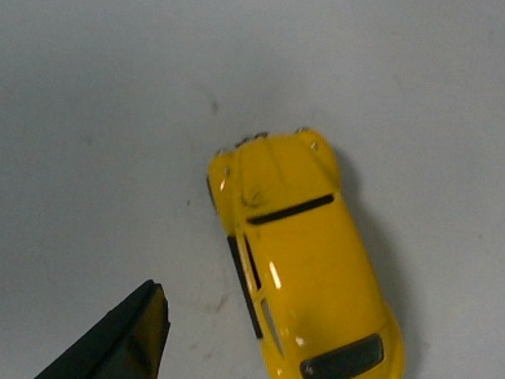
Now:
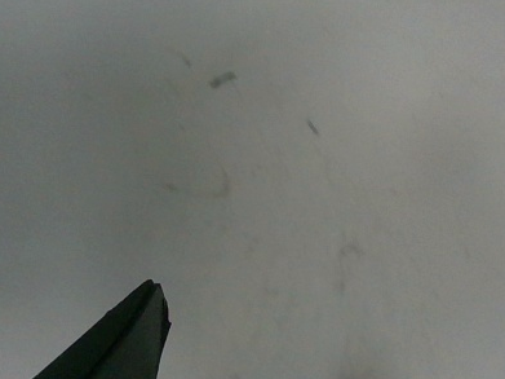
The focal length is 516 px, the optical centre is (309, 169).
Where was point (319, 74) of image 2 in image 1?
[374, 146]
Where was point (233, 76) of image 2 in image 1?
[264, 135]
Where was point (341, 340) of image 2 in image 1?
out of view
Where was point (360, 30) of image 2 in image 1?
[443, 84]
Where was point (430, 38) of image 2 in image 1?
out of view
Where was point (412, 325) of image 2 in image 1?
out of view
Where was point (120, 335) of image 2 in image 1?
on the gripper
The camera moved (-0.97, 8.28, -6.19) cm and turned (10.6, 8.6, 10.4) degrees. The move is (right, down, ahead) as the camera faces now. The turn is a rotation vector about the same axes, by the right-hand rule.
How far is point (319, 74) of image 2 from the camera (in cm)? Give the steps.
Same point in image 1: (374, 146)
Lens distortion: small
With the camera's turn undone = (374, 146) rotated by (-10.6, -8.6, -10.4) degrees = (300, 237)
Shift in y = 237 - 74 = 163 px
Pixels from centre = 237 - 169 = 68 px
Depth = (focal length · move down - pixels from centre · move ahead) / shift = (516 · 8.28 - 68 · (-6.19)) / 163 = (4272.48 - (-420.92)) / 163 = 4693.4 / 163 = 28.8 cm
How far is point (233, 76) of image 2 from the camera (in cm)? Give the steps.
Same point in image 1: (264, 135)
Lens distortion: small
With the camera's turn undone = (264, 135) rotated by (-10.6, -8.6, -10.4) degrees = (187, 247)
Shift in y = 247 - 76 = 171 px
Pixels from centre = 247 - 169 = 78 px
Depth = (focal length · move down - pixels from centre · move ahead) / shift = (516 · 8.28 - 78 · (-6.19)) / 171 = (4272.48 - (-482.82)) / 171 = 4755.3 / 171 = 27.8 cm
